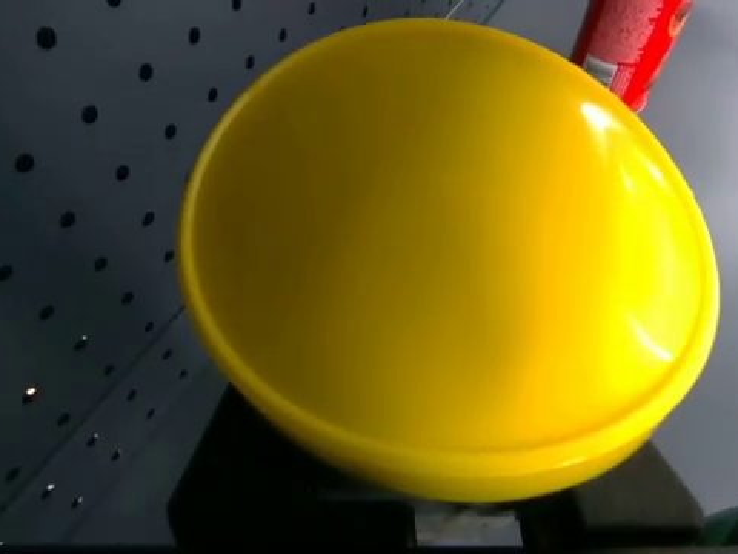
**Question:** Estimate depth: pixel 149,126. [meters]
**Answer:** 0.188 m from the camera.

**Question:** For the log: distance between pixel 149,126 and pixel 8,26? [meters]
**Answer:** 0.057 m

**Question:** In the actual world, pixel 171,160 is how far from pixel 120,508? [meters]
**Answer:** Best guess: 0.170 m.

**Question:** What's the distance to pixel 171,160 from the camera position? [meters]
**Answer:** 0.204 m or so.

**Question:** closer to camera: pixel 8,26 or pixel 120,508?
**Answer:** Going with pixel 8,26.

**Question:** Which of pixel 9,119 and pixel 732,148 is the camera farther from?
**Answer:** It's pixel 732,148.

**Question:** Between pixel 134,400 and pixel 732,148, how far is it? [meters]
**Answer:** approx 0.424 m

